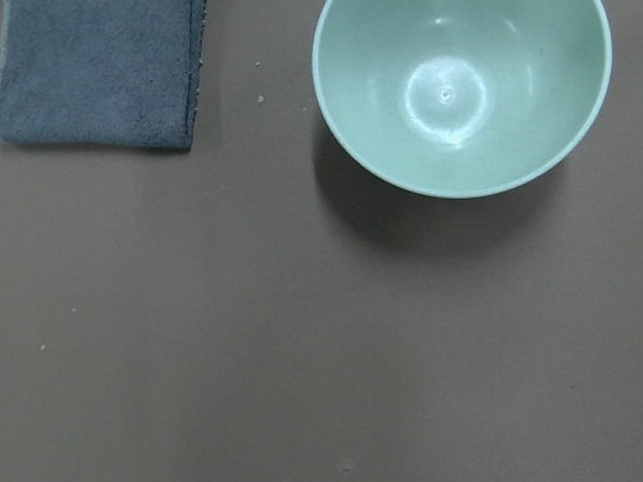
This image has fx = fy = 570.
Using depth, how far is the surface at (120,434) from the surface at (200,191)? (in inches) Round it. Close to 6 in.
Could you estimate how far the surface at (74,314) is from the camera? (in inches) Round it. Roughly 13 in from the viewpoint.
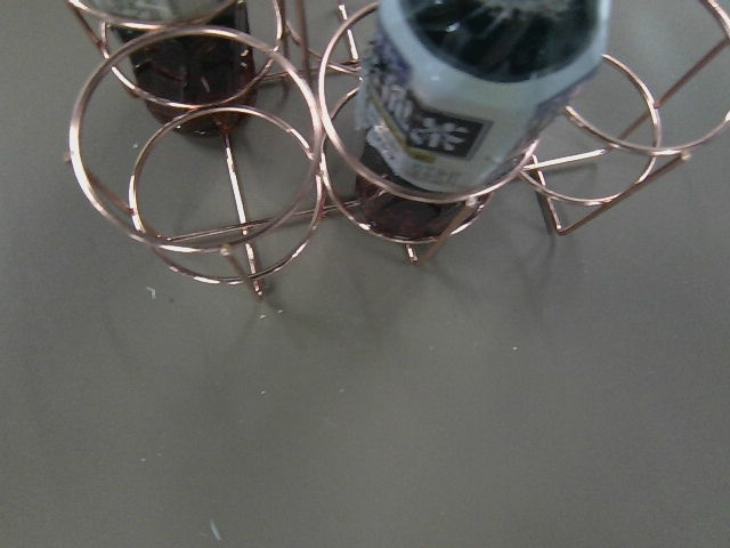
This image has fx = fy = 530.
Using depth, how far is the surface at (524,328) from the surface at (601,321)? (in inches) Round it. Close to 2 in.
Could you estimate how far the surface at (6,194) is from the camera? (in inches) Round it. Roughly 11 in from the viewpoint.
